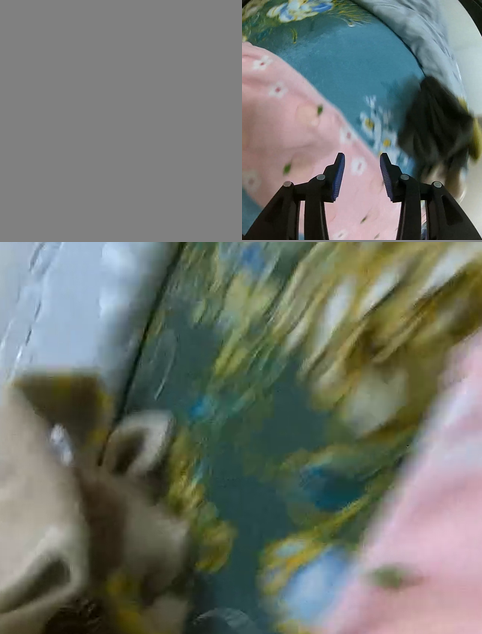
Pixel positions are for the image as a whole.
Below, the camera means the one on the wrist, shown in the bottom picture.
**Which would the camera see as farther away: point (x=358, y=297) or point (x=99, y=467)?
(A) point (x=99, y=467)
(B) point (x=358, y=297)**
A

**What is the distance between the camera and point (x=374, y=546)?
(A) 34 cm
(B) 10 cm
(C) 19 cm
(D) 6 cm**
C

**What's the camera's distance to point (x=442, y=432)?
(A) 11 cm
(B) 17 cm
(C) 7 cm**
B

